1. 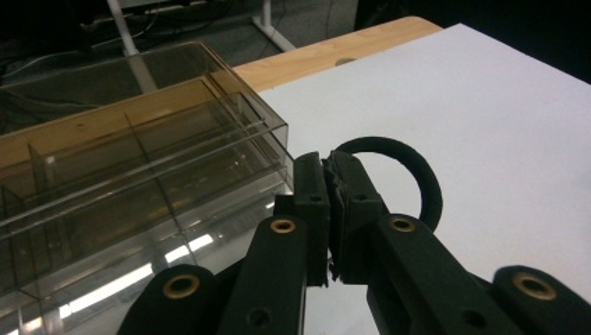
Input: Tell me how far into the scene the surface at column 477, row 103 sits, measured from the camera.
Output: 0.391 meters
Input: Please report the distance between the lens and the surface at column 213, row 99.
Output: 0.274 meters
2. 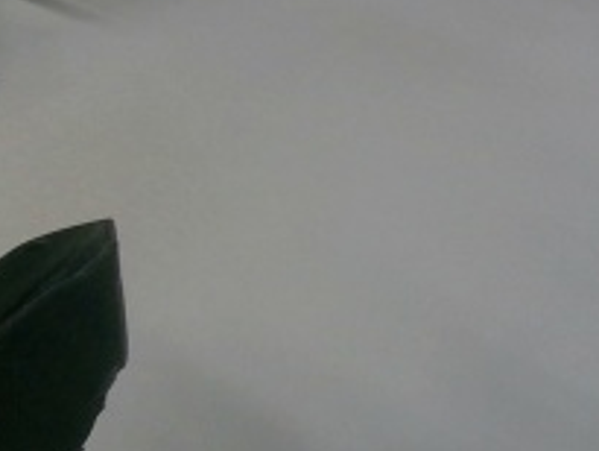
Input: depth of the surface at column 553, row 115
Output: 0.274 meters
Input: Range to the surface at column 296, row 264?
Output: 0.214 meters
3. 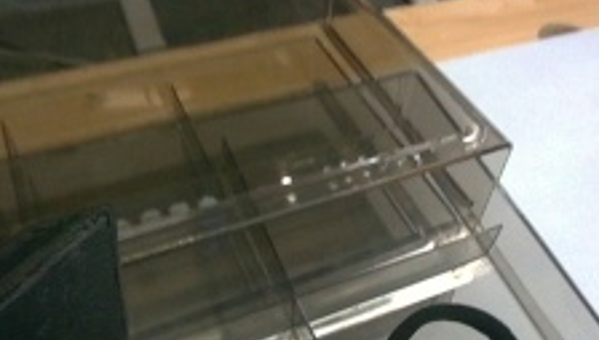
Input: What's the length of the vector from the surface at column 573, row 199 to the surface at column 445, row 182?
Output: 0.154 meters
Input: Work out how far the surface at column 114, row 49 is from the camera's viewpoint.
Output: 0.252 meters
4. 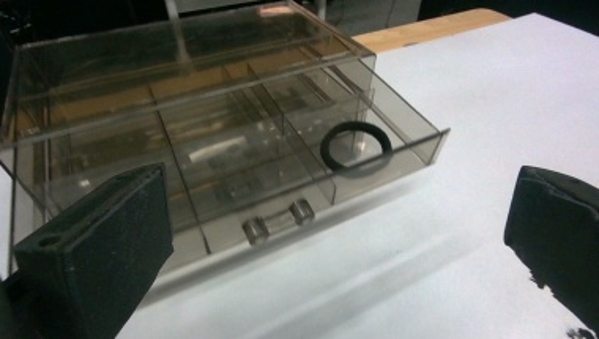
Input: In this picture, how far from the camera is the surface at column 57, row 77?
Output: 0.264 meters
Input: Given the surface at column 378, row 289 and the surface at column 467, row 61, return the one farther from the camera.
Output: the surface at column 467, row 61
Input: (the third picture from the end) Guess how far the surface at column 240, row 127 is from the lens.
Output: 0.273 meters
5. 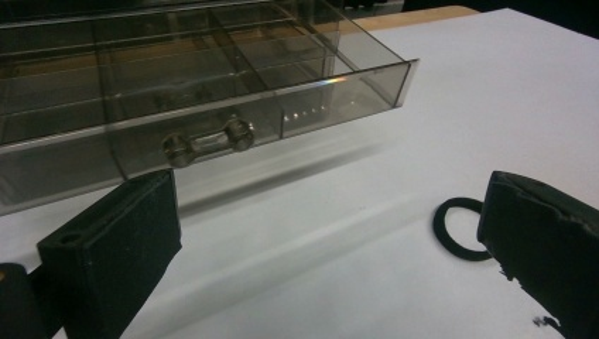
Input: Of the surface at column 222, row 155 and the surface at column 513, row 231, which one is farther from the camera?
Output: the surface at column 222, row 155
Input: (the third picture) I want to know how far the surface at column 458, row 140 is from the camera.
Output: 0.186 meters
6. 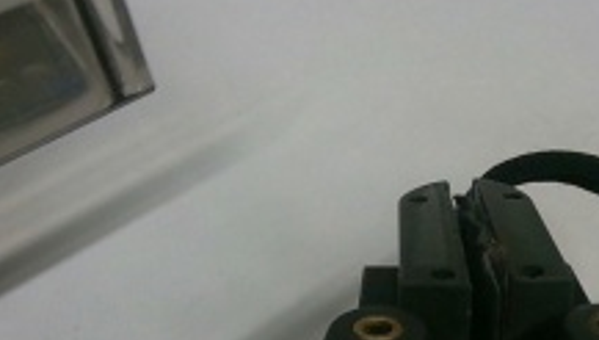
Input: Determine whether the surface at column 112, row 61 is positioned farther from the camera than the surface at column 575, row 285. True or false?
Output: true
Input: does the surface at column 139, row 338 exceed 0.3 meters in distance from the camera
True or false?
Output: false
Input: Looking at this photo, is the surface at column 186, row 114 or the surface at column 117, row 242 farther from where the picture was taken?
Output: the surface at column 186, row 114
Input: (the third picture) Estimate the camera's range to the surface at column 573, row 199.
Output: 0.310 meters
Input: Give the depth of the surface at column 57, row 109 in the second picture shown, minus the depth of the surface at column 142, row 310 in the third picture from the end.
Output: 0.064 meters
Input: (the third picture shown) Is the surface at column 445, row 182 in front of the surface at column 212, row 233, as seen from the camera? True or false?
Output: false
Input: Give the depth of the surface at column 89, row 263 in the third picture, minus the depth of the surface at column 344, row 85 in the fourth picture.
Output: -0.181 meters
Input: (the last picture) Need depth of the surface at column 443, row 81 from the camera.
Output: 0.210 meters
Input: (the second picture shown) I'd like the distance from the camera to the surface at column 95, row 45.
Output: 0.328 meters
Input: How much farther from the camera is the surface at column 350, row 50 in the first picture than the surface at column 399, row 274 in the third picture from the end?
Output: 0.264 meters
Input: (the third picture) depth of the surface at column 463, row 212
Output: 0.198 meters
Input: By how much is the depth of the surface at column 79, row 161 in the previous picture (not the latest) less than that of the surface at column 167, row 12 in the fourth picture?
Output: 1.406 meters
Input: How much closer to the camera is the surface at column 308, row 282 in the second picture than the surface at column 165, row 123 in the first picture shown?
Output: 0.062 meters
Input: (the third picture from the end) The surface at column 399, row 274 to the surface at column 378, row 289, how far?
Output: 0.020 meters
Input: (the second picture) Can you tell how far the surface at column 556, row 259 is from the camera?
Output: 0.210 meters
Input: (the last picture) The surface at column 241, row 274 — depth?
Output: 0.170 meters
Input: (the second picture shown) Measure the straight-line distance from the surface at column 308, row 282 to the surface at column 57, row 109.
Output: 0.149 meters
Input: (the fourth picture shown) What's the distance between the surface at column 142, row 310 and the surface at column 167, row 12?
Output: 1.598 meters
